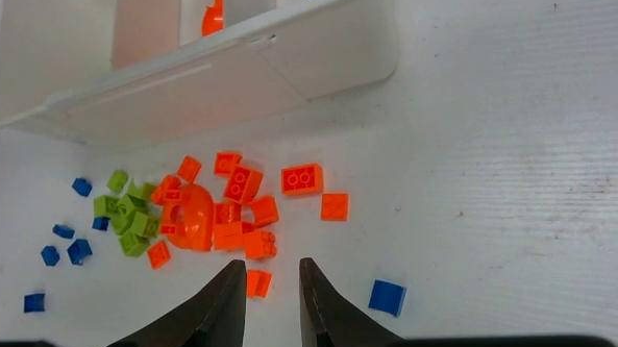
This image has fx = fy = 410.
> How far must the arm move sideways so the gripper is aligned with the small orange brick at <334, 203> (meters)? Answer in JSON. Positive means right.
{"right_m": 0.034}
> Determine the left-right offset of the lime green brick at <132, 245> from the fingertips. (in meters) Answer in JSON. Positive means right.
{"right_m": -0.108}
> What is the forward (approach-axis) distance from the jaw tips to the lime green brick at <132, 245> (meters)? Answer in JSON.
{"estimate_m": 0.097}
> For this image, determine the depth of the small orange brick at <334, 203>. (in meters) Answer in JSON.
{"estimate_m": 0.245}
